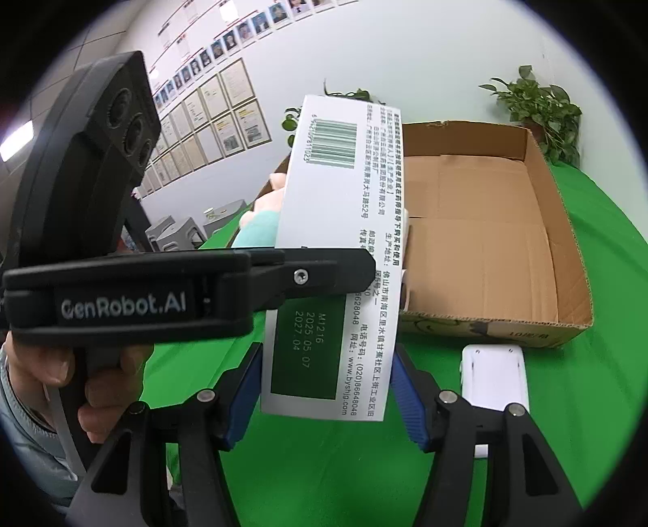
Input: Where in the image do you see a cardboard box floor, and how far from the camera (in inches)?
Output: (478, 243), 10.7 in
Input: What's the camera's distance to the surface at (178, 372)?
Output: 11.0 in
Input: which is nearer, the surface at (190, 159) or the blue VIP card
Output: not in frame
